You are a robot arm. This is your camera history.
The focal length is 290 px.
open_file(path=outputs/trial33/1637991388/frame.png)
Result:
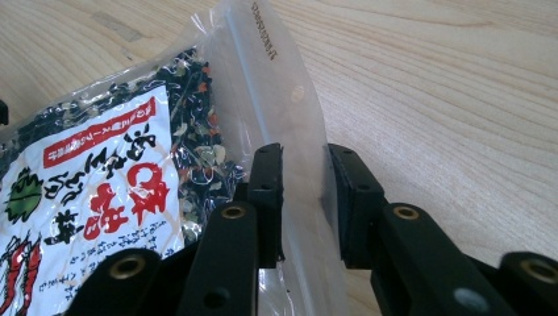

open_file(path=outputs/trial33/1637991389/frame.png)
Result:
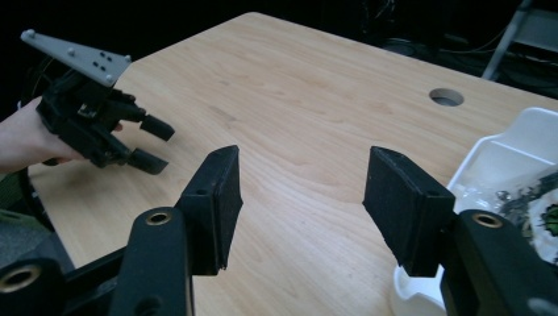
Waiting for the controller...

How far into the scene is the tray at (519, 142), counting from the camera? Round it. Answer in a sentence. From where the picture was taken, the tray at (519, 142) is about 29 cm away.
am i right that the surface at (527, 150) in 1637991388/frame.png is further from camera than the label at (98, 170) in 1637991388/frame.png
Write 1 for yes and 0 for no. 0
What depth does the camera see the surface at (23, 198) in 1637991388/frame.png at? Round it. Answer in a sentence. The depth of the surface at (23, 198) in 1637991388/frame.png is 16 cm.
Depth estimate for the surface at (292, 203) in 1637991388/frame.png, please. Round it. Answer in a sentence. The camera is separated from the surface at (292, 203) in 1637991388/frame.png by 13 cm.
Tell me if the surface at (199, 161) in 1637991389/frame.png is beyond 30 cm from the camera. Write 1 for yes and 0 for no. 1
